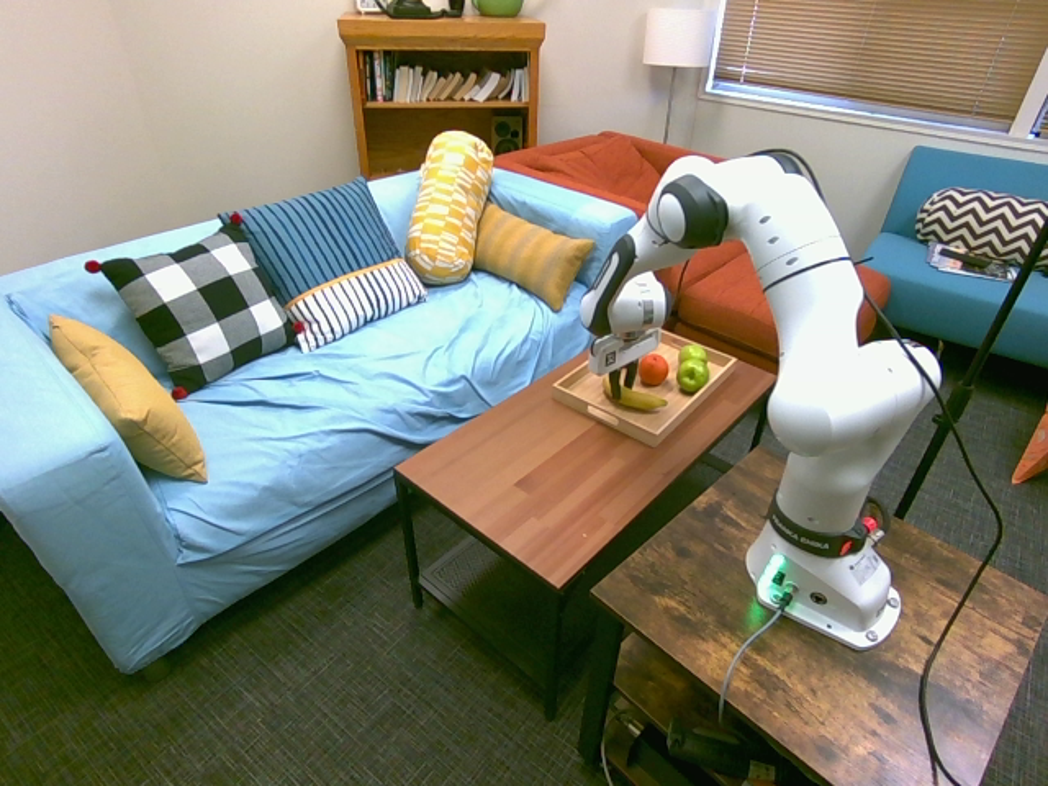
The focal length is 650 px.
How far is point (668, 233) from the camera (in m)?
1.06
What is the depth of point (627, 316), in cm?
125.9
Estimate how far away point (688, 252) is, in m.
1.09
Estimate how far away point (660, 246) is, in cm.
108.5
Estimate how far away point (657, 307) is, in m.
1.27
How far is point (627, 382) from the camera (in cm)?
151.9
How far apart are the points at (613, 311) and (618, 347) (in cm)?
19.6
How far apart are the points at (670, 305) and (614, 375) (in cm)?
24.9
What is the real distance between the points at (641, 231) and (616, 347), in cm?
35.1
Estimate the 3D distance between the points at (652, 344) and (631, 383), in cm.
10.3
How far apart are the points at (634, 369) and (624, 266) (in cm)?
40.7
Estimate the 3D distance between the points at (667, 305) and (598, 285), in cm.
15.0
